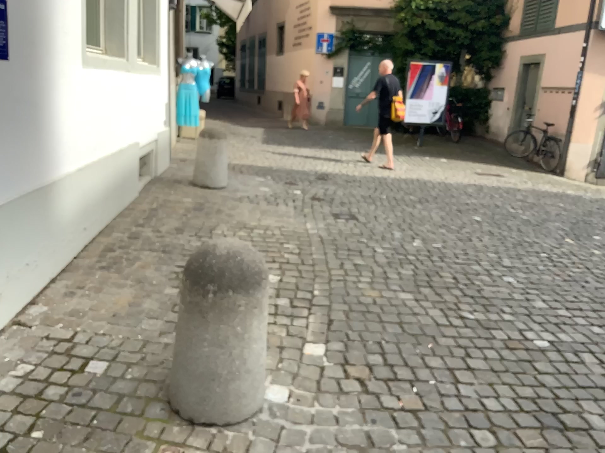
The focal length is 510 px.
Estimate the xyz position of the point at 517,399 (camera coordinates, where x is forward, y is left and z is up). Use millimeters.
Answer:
(2354, -1020, -799)

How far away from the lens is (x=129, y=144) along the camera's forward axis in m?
4.62

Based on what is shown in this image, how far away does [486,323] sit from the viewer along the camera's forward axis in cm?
310

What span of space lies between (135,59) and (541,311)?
3.98 meters

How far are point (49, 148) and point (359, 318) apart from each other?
202cm

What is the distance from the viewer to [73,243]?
10.7 ft

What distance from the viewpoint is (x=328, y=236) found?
4.46 meters

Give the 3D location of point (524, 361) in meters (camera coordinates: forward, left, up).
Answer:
(2.70, -1.21, -0.72)

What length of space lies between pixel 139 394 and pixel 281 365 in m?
0.67

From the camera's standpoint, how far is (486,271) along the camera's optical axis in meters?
4.03

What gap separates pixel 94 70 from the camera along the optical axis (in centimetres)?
359

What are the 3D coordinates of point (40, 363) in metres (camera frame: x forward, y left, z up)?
(2.20, 1.12, -0.59)

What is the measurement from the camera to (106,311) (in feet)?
8.93

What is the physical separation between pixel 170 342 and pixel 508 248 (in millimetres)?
3467

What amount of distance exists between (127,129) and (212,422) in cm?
322

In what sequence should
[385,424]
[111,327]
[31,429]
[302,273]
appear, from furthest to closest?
[302,273] → [111,327] → [385,424] → [31,429]

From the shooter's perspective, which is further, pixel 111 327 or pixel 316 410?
pixel 111 327

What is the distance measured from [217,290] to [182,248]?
2038 millimetres

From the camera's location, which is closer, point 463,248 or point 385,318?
point 385,318

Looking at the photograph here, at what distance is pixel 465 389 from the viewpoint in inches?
94.0

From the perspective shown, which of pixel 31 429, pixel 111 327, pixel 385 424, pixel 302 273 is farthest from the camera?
pixel 302 273

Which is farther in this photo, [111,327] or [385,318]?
[385,318]

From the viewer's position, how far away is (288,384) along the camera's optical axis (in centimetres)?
228
